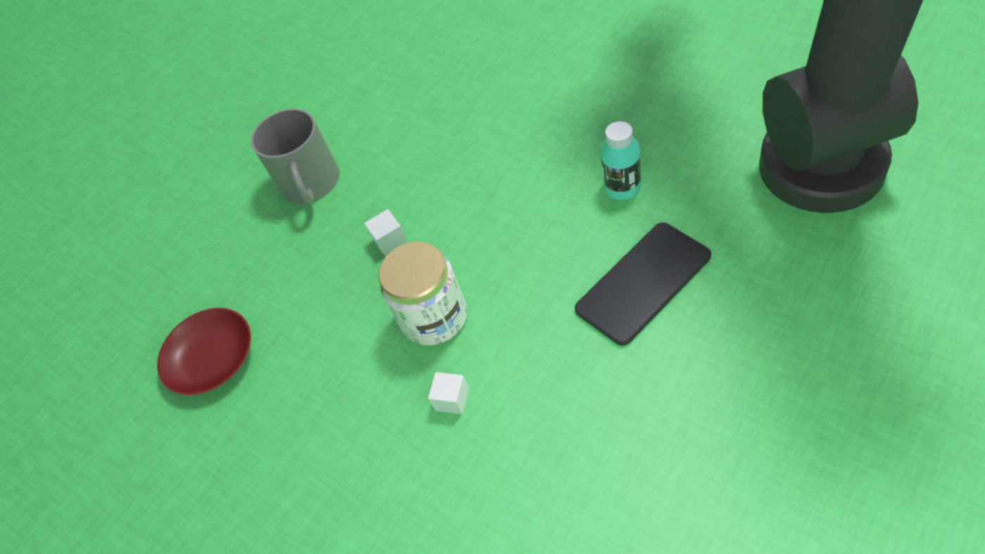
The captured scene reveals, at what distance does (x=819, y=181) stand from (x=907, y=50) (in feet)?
0.928

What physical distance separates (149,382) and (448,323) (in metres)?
0.376

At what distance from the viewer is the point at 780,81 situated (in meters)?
0.807

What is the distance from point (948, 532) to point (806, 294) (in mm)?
263

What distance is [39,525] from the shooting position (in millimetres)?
835

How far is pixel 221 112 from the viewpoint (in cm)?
117.4

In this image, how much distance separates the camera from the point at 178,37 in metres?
1.308

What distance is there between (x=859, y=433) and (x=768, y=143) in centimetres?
35.3

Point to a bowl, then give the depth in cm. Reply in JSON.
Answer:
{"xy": [204, 351], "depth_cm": 92.1}

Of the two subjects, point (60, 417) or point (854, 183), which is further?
point (60, 417)

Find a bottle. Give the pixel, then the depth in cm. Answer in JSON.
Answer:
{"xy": [620, 162], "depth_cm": 88.4}

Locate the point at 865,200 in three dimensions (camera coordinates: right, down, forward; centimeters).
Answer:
(42.0, -8.7, 86.2)

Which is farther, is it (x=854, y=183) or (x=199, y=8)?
(x=199, y=8)

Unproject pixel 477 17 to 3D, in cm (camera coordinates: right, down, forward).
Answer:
(-2.3, -40.4, 119.1)

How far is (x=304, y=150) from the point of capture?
96.7cm

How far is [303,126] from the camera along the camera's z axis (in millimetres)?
1027

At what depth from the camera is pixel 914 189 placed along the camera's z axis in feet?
2.857

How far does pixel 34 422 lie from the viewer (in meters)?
0.912

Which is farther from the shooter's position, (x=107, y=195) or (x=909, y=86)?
(x=107, y=195)
